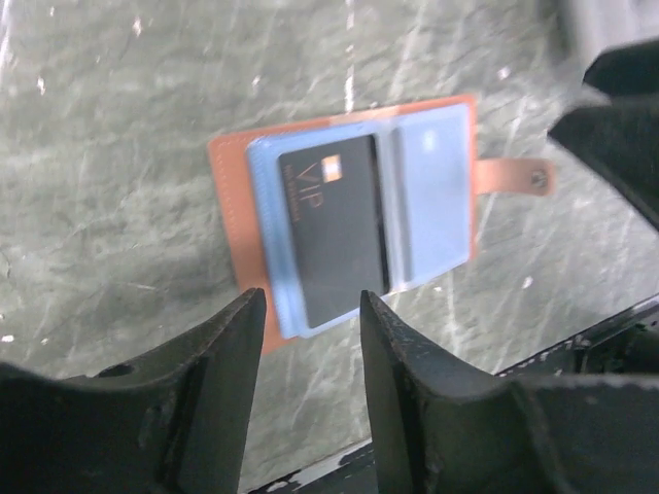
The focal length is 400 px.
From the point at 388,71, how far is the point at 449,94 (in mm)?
46

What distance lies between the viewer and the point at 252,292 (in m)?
0.14

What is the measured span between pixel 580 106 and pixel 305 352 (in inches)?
4.69

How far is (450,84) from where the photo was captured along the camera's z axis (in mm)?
228

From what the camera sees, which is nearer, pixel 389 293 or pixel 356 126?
pixel 356 126

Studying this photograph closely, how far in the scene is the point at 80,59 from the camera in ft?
0.45

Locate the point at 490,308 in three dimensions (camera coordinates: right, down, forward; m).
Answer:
(0.121, 0.044, 0.299)

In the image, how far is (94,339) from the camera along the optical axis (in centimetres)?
15.8

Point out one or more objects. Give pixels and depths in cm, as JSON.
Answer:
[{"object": "black credit card", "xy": [335, 220], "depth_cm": 19.0}]

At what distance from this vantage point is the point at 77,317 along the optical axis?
0.15 m

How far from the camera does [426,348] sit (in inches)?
4.02

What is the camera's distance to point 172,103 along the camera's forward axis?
6.07 inches

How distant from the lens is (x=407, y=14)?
0.20 m

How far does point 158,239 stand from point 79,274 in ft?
0.10

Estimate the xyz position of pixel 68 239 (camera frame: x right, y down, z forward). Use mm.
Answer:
(-95, -4, 146)

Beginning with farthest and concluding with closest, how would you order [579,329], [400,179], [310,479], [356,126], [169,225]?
[579,329] → [400,179] → [356,126] → [169,225] → [310,479]

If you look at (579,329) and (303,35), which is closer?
(303,35)

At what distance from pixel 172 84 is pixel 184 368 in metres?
0.12
